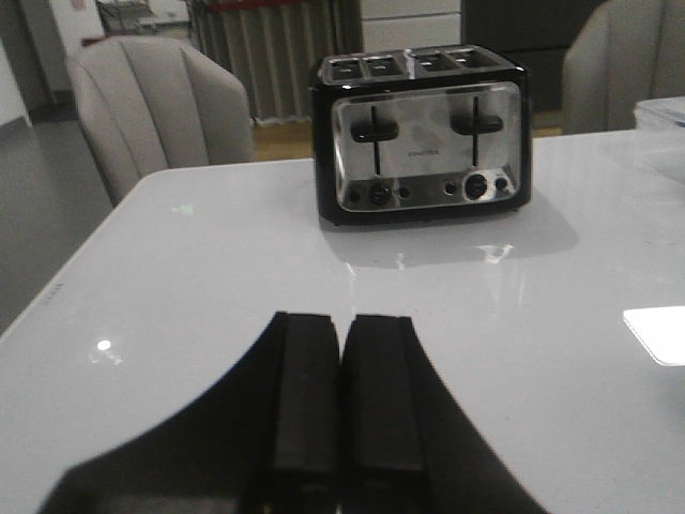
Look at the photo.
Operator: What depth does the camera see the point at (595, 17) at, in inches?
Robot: 61.3 in.
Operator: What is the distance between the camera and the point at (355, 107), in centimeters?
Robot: 59.2 cm.
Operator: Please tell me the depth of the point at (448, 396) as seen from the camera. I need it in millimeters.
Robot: 90 mm.
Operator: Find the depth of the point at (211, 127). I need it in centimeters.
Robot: 157.1 cm.
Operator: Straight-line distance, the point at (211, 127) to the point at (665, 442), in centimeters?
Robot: 144.3 cm.
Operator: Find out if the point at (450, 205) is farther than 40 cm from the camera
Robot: Yes.
